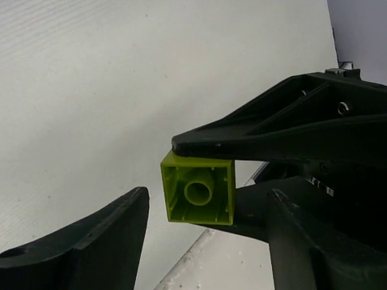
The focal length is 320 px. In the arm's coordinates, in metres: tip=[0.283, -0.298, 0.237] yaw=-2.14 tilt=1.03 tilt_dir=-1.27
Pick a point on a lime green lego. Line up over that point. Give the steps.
Lime green lego: at (197, 191)
Spot straight below the gripper: (46, 150)
Offset right in the picture ≈ -0.002 m
Offset up in the picture ≈ 0.002 m
Picture right, in the arm's axes = (cos(yaw), sin(yaw)) = (cos(-2.14), sin(-2.14)) = (-0.539, -0.842)
Picture up, in the arm's axes = (-sin(yaw), cos(yaw)) = (0.842, -0.539)
Move = offset right × picture right + offset up × picture up = -0.002 × (-0.539, -0.842) + 0.002 × (0.842, -0.539) = (0.003, 0.001) m
New position = tip + move = (0.283, -0.298) + (0.003, 0.001) = (0.286, -0.297) m
Length of the move = √(0.003² + 0.001²) = 0.003 m
Lined up before the move (within 0.02 m)? 0.003 < 0.02, so yes
